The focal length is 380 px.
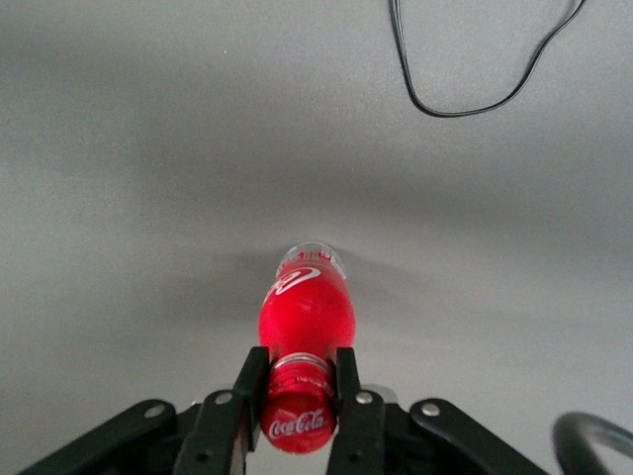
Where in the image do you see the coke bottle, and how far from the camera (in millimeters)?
(307,312), 170 millimeters

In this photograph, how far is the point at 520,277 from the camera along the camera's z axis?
1.001 ft

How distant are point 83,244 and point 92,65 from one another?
0.433ft

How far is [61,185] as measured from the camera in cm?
28.4

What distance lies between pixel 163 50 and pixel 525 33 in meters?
0.261

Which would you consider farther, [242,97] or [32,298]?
[32,298]

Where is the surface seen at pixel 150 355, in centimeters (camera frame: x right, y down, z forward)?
(-13.8, 9.6, 30.8)

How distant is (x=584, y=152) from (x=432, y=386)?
22.1cm

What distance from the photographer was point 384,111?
28.0cm

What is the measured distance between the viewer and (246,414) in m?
0.114

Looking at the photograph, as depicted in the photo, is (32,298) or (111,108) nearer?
(111,108)

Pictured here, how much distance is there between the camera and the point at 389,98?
0.914ft

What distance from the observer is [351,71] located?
10.81 inches

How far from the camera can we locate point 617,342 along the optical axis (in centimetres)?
31.8

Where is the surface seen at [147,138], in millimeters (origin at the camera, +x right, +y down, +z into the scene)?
(-128, -74, 279)

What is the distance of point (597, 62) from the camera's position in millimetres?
278

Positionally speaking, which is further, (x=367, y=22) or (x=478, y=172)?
(x=478, y=172)

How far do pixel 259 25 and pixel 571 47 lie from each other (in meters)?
0.226
